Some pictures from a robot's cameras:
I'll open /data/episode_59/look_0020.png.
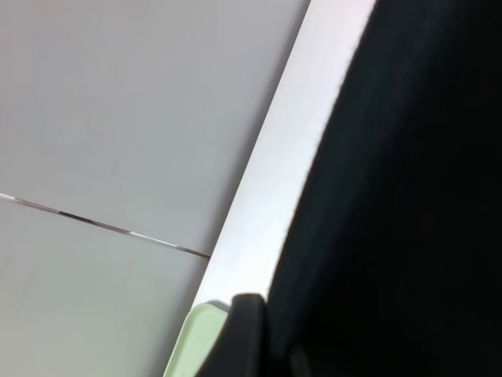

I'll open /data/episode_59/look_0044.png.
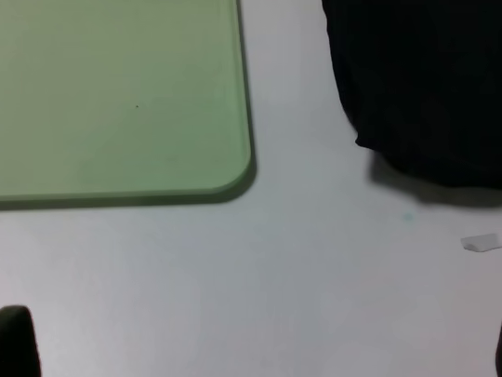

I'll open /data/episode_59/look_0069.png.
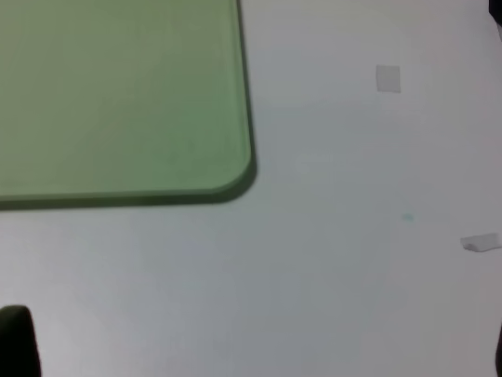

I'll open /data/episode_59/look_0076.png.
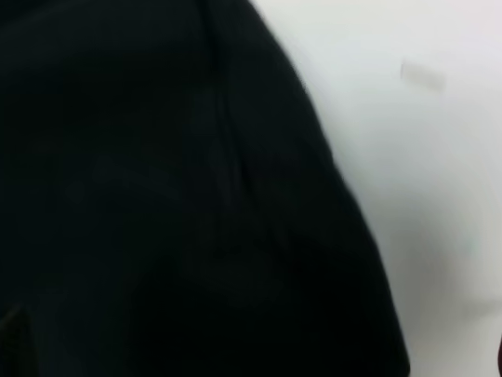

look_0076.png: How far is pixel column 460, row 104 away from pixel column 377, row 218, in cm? 8.6 cm or so.
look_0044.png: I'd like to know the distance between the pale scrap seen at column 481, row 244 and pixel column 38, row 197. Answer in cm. About 31.7 cm, straight-line.
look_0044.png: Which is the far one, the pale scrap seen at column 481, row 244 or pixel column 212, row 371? The pale scrap seen at column 481, row 244, by depth.
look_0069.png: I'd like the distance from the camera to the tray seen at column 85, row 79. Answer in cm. 46.2 cm.
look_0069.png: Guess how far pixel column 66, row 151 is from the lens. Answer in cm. Around 42.5 cm.
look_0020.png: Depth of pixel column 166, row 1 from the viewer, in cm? Approximately 66.6 cm.
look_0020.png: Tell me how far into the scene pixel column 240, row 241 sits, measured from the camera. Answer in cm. About 73.6 cm from the camera.
